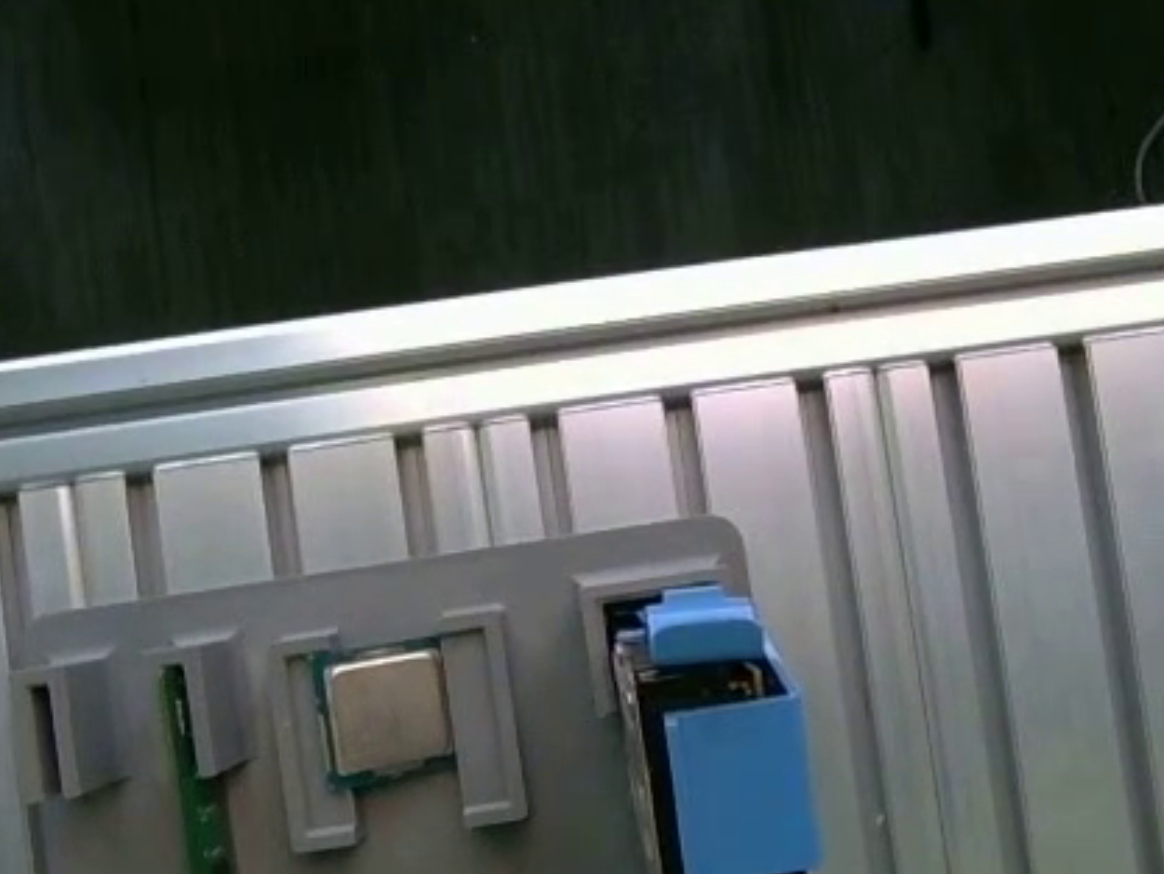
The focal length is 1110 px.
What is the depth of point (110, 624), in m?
0.309
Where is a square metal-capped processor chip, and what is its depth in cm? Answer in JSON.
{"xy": [386, 710], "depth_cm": 30.2}
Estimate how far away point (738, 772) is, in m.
0.164
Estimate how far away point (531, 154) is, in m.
1.124
